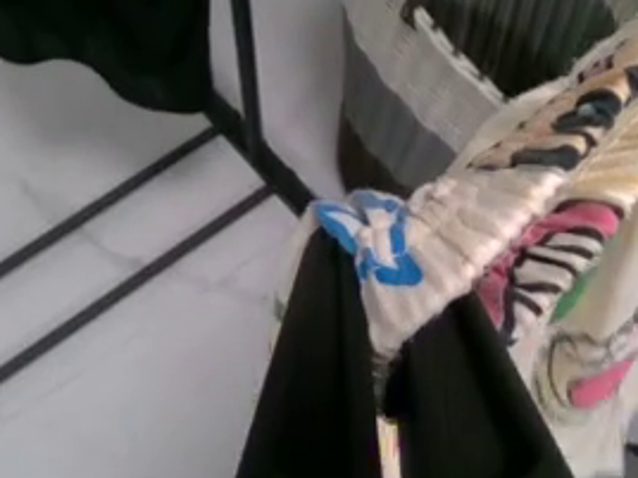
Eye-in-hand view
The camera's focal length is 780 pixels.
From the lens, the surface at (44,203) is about 46.6 in away.
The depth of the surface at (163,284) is 44.2 in.
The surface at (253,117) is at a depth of 44.6 in.
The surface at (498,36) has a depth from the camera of 46.2 in.
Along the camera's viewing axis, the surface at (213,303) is 43.7 in out.
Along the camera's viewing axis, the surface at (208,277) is 44.5 in out.
